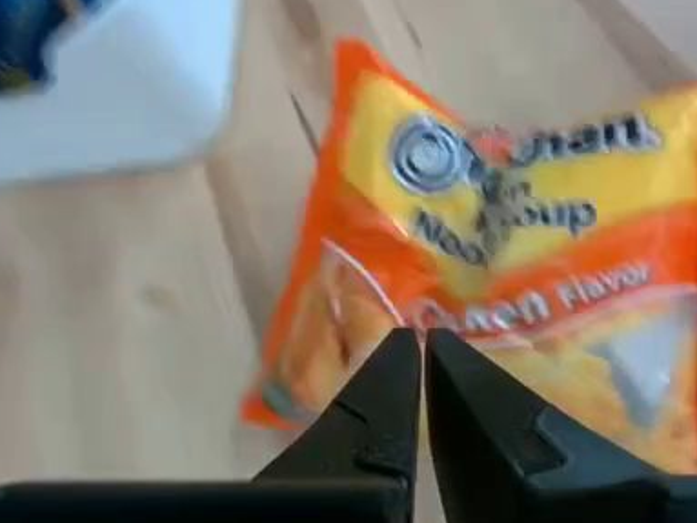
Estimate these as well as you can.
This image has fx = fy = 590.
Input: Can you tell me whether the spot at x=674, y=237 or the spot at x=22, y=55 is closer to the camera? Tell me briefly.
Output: The spot at x=674, y=237 is the nearer one.
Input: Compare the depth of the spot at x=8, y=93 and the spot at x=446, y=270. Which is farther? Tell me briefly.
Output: It's the spot at x=8, y=93.
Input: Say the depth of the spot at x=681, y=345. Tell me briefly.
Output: Depth: 14.2 cm.
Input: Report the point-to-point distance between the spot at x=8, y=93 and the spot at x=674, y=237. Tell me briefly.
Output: Just about 20.5 cm.
